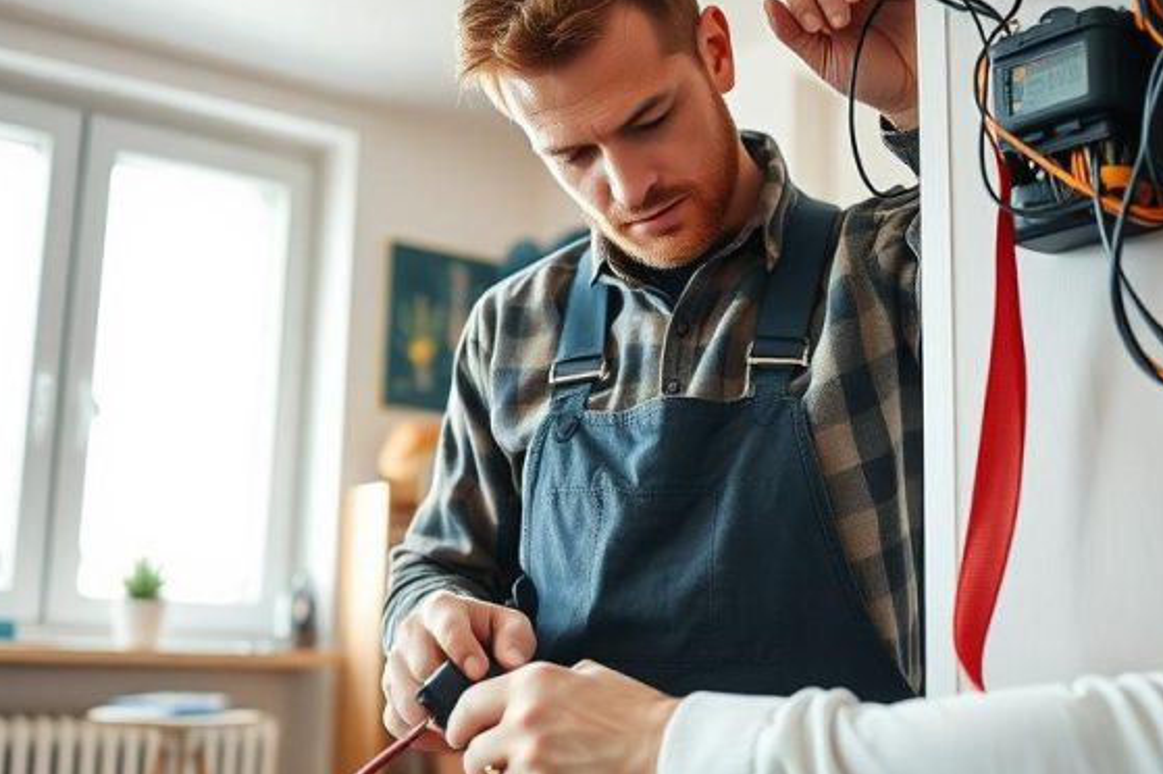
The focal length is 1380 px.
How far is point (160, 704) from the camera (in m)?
3.418
